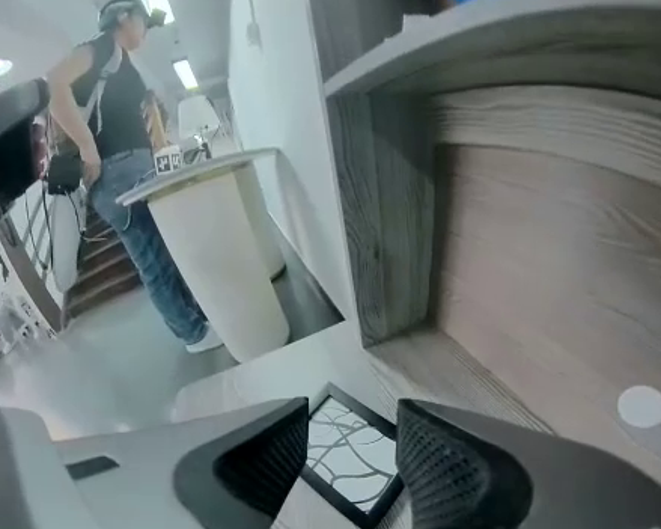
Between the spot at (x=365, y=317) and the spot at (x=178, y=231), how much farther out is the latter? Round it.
32 cm.
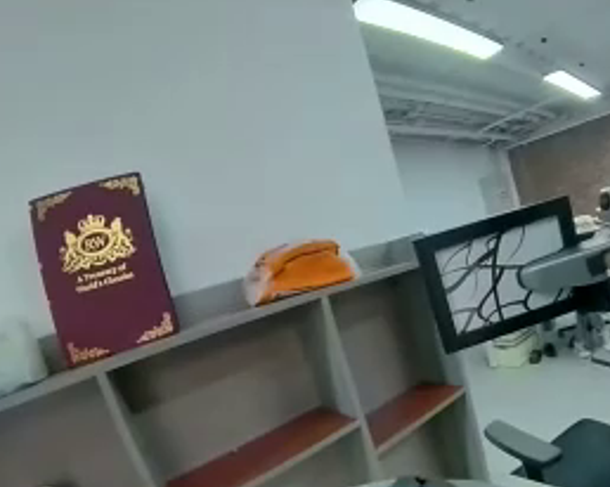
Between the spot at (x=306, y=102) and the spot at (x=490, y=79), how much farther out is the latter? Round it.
286 cm.
